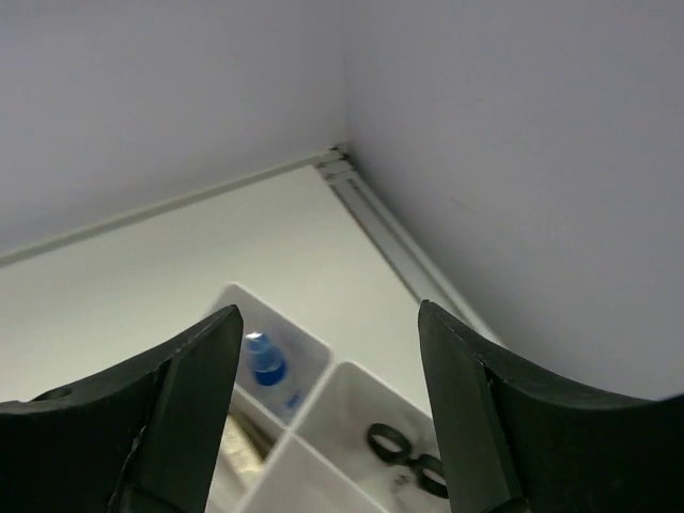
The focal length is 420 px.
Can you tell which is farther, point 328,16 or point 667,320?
point 328,16

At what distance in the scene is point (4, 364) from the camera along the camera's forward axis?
0.394 m

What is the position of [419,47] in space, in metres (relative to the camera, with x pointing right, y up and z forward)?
(0.070, 0.198, 0.392)

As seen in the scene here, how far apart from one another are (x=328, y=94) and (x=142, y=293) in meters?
0.348

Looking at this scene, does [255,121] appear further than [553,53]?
Yes

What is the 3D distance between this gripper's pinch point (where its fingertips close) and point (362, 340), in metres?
0.263

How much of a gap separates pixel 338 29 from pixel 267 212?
24.1 cm

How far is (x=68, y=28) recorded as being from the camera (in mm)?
396

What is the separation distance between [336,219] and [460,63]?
22.8 centimetres

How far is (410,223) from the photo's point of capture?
53.1 centimetres

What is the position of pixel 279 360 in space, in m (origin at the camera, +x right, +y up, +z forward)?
(-0.041, -0.064, 0.266)

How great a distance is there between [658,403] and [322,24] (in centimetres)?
55.2

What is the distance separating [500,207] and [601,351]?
0.139m

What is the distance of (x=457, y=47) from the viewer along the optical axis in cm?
34.5

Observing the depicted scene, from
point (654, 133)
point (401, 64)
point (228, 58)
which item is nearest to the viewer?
point (654, 133)

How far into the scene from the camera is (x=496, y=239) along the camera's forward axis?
1.281ft

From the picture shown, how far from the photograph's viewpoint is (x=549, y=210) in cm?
31.8

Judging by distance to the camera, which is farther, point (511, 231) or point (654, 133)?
point (511, 231)

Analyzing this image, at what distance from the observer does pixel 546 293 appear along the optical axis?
1.163ft

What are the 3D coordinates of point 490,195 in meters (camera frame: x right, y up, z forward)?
(0.130, 0.058, 0.376)

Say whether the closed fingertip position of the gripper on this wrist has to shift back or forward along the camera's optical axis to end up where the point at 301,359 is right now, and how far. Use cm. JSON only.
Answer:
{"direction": "forward", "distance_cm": 11.4}

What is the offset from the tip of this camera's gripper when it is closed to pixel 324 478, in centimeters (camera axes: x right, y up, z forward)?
(-0.6, -10.3, 8.5)

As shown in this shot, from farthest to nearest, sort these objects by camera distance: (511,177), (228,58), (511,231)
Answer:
(228,58), (511,231), (511,177)

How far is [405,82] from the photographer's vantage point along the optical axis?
43.3cm

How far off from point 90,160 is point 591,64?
1.649 feet

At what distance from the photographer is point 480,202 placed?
0.392 meters

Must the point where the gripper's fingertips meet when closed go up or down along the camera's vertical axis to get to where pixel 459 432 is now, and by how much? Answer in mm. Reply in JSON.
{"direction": "down", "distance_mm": 23}
